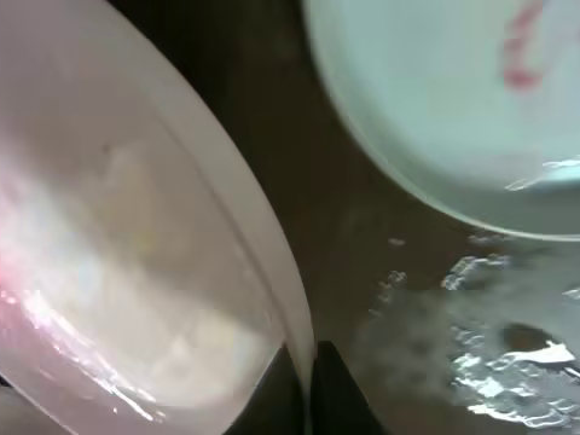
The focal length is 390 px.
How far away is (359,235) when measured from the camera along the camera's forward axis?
0.17 meters

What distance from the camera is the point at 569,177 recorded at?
0.14m

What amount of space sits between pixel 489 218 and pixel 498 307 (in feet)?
0.14

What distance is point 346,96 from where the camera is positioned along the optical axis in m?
0.15

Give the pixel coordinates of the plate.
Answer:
[106,230]

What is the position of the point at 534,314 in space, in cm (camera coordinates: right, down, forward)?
(10.7, 4.3, 16.6)

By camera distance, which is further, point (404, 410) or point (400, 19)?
point (404, 410)

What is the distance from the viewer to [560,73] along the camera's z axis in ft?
0.43

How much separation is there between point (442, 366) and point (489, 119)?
0.12 m

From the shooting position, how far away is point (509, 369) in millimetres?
178

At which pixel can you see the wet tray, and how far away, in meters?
(468, 302), 0.172 meters

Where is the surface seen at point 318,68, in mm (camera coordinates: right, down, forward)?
(11, -59, 153)

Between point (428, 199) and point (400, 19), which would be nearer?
point (400, 19)

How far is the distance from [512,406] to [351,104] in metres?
0.16

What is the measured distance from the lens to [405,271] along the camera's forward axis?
0.17m

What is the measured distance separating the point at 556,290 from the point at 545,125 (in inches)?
2.80

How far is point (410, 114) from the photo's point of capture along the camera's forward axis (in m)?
0.15

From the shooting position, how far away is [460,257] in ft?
0.55

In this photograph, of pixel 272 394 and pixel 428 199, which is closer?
pixel 272 394
